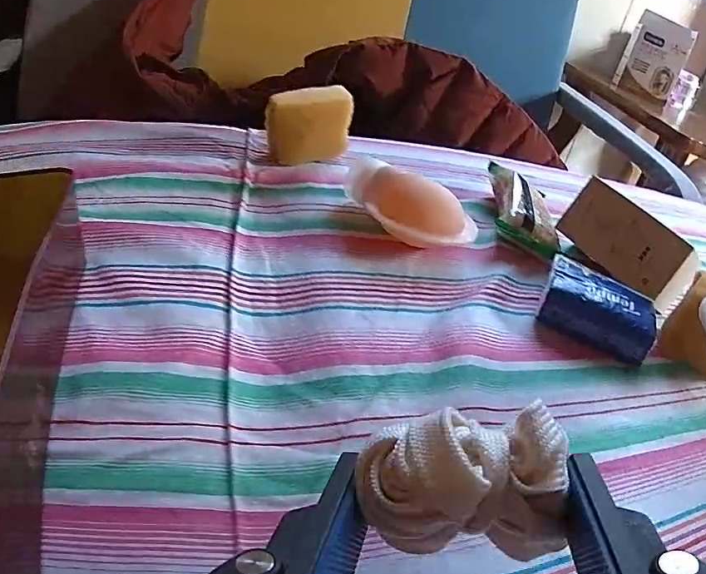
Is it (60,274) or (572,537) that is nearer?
(572,537)

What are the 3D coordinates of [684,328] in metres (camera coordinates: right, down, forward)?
(0.209, 0.024, 0.274)

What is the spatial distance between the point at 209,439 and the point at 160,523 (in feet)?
0.135

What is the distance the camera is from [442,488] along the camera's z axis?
0.097 m

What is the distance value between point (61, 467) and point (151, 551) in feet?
0.168

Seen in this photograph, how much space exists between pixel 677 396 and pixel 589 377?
0.065m

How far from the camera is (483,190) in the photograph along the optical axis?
1.415 feet

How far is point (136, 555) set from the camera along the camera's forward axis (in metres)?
0.144

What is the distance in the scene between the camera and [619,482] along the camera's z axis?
196mm

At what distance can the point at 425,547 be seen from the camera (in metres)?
0.105

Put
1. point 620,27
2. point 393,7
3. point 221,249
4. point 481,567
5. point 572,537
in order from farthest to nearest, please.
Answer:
point 620,27
point 393,7
point 221,249
point 481,567
point 572,537

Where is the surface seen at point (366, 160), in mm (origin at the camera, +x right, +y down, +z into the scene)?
(7, -87, 344)

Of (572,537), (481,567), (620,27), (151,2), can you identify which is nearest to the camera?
(572,537)

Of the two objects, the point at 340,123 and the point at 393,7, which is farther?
the point at 393,7

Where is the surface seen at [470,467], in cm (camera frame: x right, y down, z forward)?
(2.3, 3.7, 9.7)

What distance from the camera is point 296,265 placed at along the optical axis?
0.290m

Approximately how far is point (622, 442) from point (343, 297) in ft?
0.533

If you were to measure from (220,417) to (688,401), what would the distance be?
261 millimetres

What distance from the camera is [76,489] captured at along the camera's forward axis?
0.159 m

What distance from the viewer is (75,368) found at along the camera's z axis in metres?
0.204

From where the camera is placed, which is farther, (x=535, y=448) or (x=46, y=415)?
(x=46, y=415)

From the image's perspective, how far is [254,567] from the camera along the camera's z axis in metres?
0.076

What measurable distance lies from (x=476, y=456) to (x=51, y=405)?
0.576 feet
